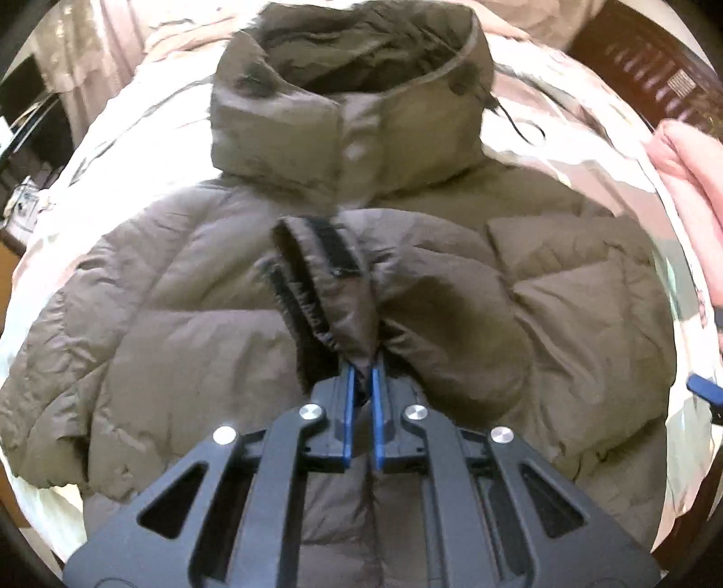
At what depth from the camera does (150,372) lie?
0.143m

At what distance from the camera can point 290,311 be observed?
107mm

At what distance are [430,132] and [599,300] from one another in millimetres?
188

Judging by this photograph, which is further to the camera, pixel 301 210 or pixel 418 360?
pixel 301 210

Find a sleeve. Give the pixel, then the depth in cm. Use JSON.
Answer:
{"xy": [326, 281], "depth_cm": 9.6}

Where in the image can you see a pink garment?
[692,181]

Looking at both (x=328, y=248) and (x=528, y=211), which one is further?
(x=528, y=211)

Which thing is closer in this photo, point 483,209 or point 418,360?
point 418,360

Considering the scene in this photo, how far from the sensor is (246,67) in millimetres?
143

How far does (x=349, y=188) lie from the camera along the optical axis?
0.169 metres

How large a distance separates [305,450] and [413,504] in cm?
11.5

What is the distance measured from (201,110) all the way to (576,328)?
0.489 meters

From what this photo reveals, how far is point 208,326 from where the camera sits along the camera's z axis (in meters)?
0.160

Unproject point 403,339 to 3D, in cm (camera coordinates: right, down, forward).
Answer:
(1.5, 1.9, 10.1)

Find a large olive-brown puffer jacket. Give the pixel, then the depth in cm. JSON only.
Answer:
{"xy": [181, 290], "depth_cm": 16.4}

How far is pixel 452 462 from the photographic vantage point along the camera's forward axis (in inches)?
2.13

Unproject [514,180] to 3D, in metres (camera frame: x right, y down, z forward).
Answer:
(0.141, -0.101, 0.214)

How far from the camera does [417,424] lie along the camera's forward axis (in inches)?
2.64

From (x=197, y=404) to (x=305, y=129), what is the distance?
186 millimetres

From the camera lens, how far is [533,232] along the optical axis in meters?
0.191
